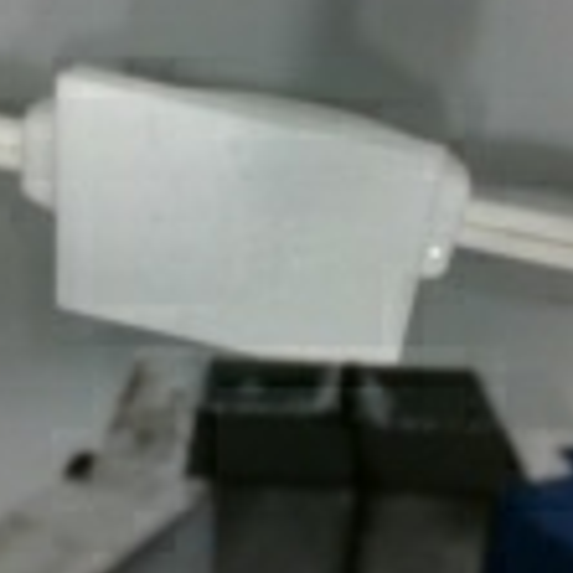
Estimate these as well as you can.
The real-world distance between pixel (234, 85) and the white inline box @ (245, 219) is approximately 26 millimeters.
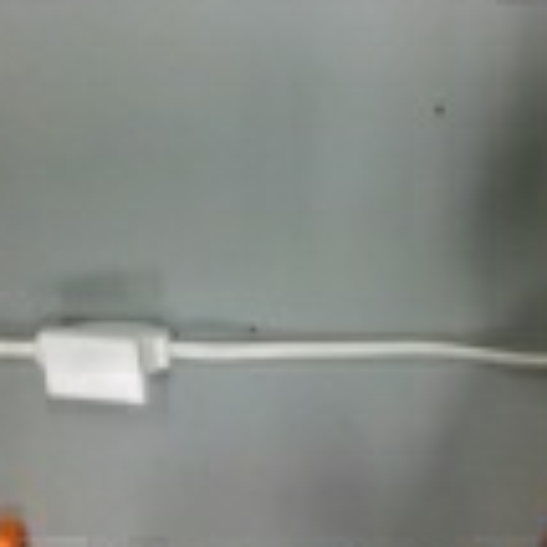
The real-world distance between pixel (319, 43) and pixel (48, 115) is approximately 114 millimeters.
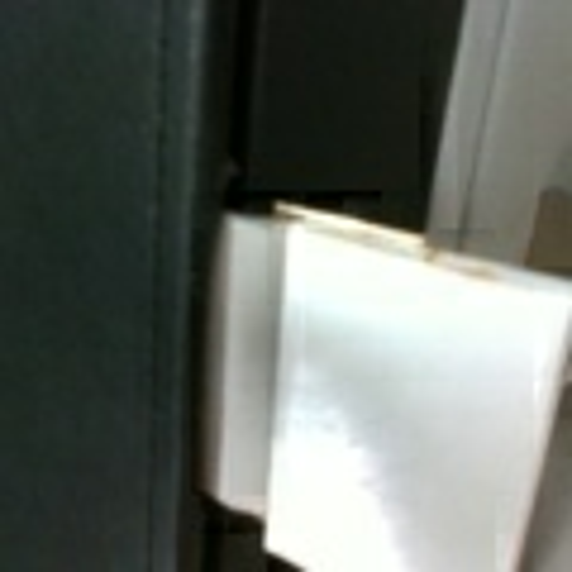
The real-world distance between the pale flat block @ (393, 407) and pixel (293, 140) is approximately 36 millimeters.
